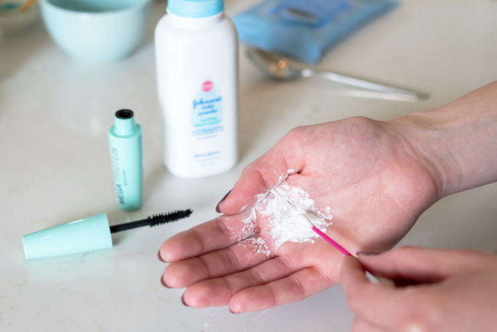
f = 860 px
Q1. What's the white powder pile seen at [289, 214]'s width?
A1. 1.8 inches

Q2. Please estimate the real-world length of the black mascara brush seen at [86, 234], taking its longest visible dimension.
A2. 4.5 inches

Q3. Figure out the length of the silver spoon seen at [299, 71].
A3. 6.6 inches

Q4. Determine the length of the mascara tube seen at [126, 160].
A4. 2.8 inches

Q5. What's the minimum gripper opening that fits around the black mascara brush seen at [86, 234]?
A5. 0.8 inches

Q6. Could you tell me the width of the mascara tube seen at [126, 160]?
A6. 0.8 inches

